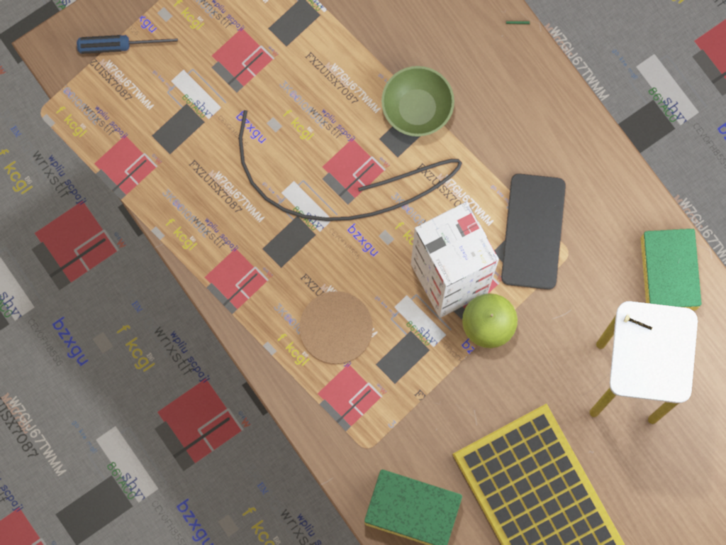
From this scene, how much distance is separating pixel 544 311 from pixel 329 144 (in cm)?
34.1

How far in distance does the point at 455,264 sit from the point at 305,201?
0.300m

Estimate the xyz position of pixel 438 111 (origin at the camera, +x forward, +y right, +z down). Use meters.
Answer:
(2.489, 0.095, -0.201)

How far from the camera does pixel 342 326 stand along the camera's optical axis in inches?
96.05

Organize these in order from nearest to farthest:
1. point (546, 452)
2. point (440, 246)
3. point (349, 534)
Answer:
point (440, 246)
point (546, 452)
point (349, 534)

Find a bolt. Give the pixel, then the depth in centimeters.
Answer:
[637, 322], 219.8 centimeters

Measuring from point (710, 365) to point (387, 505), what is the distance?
0.435 m

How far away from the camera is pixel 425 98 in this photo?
249.5cm

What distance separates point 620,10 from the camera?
11.376 ft

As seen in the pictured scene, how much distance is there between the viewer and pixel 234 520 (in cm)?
329.8

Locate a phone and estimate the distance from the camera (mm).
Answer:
[533, 231], 2458 mm

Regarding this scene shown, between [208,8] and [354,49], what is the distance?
194 millimetres

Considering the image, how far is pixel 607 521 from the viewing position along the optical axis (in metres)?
2.384

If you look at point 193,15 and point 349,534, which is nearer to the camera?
point 193,15

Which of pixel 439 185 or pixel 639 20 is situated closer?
pixel 439 185

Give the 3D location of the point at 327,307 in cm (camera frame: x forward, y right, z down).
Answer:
(244.4, -4.3, 4.3)

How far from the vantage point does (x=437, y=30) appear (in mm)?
2518

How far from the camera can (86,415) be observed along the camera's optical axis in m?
3.333

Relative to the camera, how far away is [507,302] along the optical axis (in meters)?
2.399
